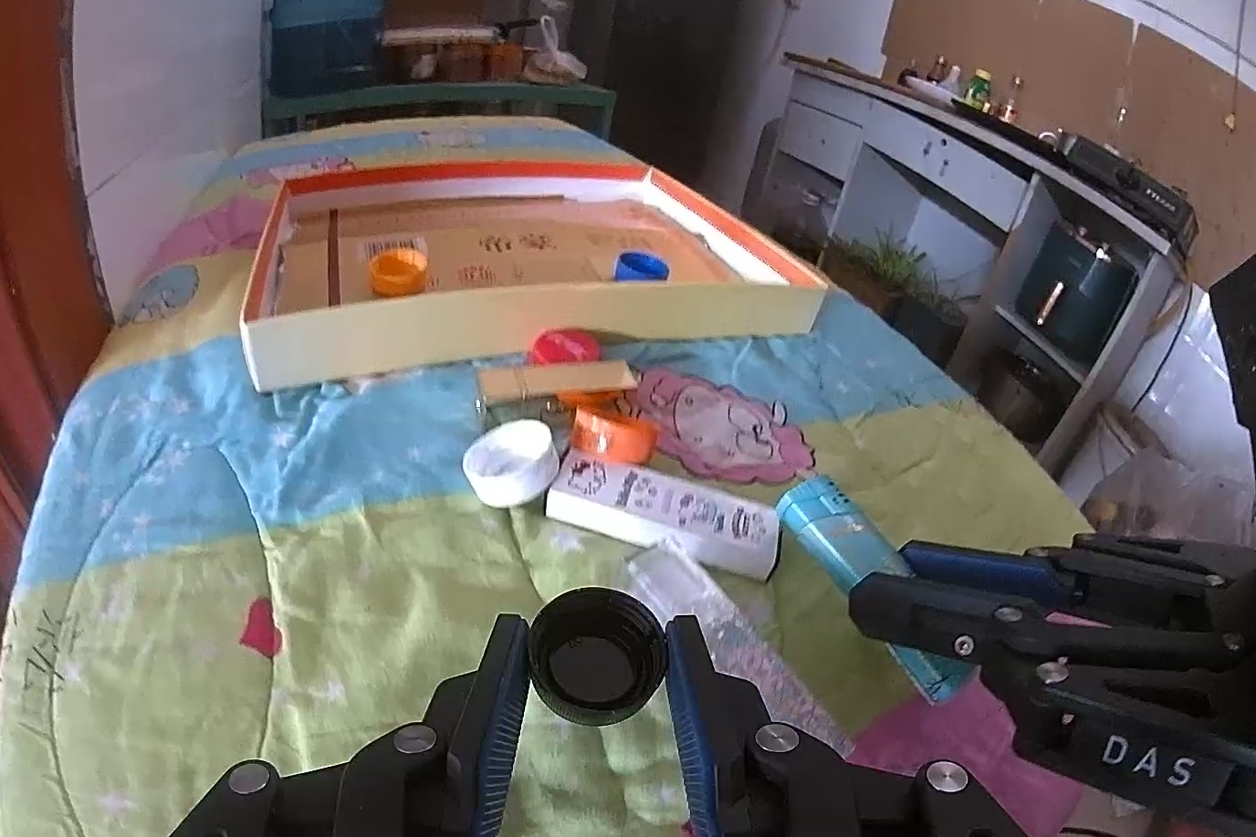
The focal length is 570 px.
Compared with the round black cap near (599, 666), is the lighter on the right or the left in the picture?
right

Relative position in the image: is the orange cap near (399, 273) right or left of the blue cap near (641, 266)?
left

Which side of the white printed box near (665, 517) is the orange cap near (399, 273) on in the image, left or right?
left

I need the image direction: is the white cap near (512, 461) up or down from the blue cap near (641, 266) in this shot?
down

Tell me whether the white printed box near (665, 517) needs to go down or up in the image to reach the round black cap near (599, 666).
down

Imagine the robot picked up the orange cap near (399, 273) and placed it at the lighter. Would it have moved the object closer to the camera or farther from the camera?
closer

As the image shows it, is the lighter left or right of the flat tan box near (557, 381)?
right

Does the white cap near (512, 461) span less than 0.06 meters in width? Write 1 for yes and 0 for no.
1

